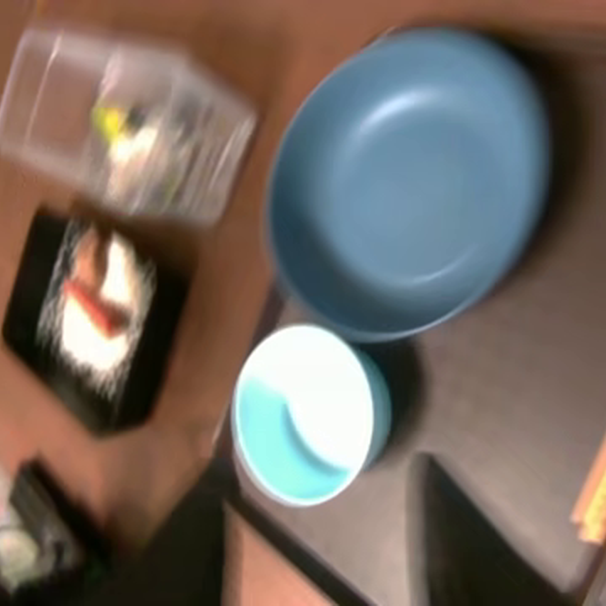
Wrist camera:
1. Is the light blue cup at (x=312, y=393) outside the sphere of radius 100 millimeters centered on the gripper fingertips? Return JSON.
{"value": true}
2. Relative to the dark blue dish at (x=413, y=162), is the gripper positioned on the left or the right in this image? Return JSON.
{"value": "left"}
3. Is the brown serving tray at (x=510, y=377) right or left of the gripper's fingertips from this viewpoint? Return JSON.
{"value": "right"}
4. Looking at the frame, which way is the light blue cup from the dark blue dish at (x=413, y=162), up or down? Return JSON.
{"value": "down"}
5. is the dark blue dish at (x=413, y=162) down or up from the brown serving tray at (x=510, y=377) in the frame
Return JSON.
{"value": "up"}
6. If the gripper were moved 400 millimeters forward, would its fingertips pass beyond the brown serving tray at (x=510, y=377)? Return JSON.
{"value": true}
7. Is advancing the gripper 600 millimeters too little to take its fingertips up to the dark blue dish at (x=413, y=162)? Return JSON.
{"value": false}
